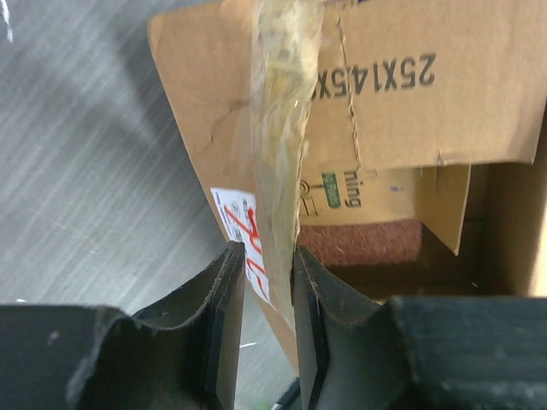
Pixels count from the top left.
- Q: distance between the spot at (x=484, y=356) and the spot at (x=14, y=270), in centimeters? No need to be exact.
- ~24 centimeters
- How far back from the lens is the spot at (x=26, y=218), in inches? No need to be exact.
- ~8 inches
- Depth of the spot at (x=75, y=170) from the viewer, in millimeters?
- ~196 millimeters
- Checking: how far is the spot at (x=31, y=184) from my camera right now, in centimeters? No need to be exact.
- ~19 centimeters
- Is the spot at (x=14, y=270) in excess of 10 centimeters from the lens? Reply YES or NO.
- YES
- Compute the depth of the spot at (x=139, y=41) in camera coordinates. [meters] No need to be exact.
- ~0.19 meters
